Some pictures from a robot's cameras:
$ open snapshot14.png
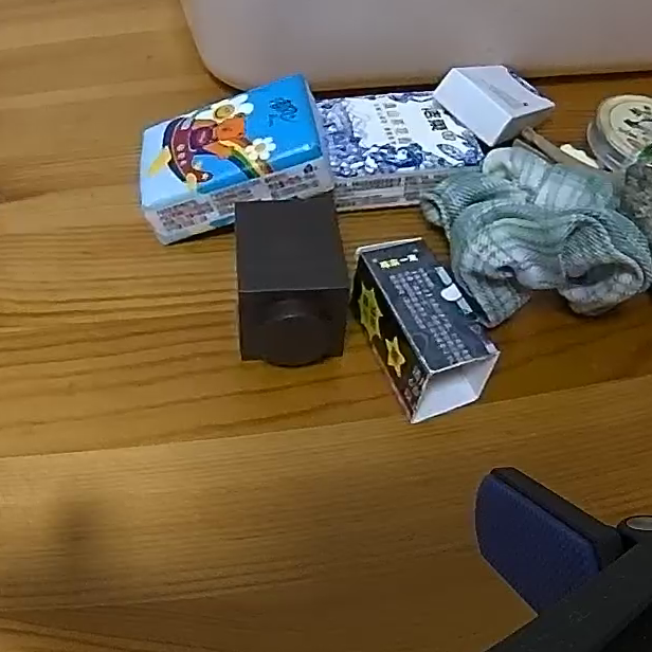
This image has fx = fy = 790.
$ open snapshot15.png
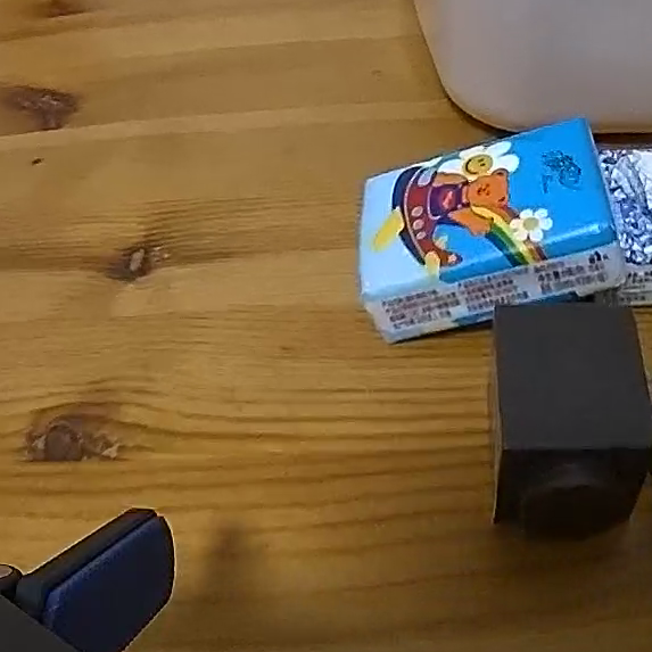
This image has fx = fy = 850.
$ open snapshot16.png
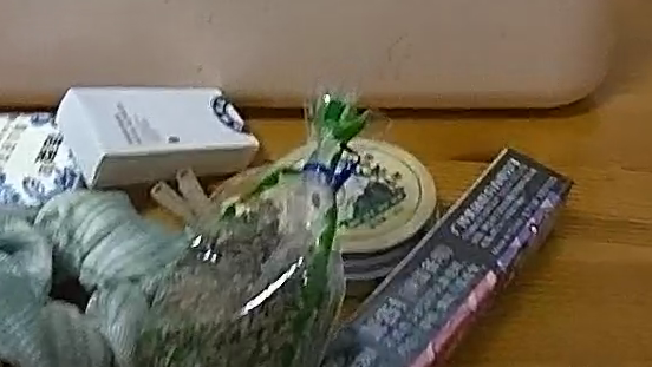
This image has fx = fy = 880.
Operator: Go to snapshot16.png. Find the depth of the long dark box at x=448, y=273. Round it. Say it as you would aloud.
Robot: twenty-three centimetres
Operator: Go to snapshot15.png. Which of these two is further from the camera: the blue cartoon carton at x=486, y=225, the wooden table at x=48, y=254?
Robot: the wooden table
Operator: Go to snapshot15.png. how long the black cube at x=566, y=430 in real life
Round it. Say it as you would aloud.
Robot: five centimetres
